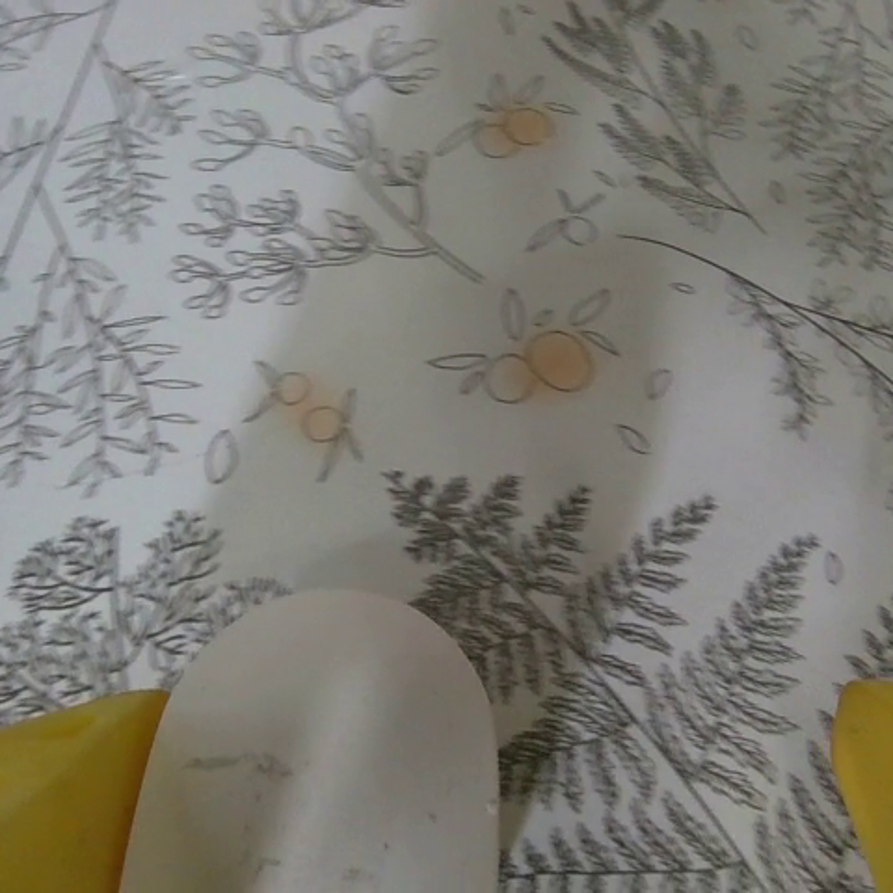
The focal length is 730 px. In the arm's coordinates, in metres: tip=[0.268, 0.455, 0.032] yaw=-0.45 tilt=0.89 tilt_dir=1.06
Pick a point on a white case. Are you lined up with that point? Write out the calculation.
White case: at (320, 746)
Where the gripper would land if lowered vertically: (503, 731)
Error right in the image ≈ -0.022 m
Error up in the image ≈ -0.003 m
Image right, in the arm's axes = (cos(yaw), sin(yaw)) = (cos(-0.45), sin(-0.45)) = (0.900, -0.435)
Image up, in the arm's axes = (-sin(yaw), cos(yaw)) = (0.435, 0.900)
Move = error right × image right + error up × image up = -0.022 × (0.900, -0.435) + (-0.003) × (0.435, 0.900) = (-0.021, 0.007) m
Goal = tip + move = (0.268, 0.455) + (-0.021, 0.007) = (0.247, 0.462) m
Length of the move = √((-0.021)² + 0.007²) = 0.022 m
Lined up (within 0.02 m)? 0.022 ≥ 0.02, so no
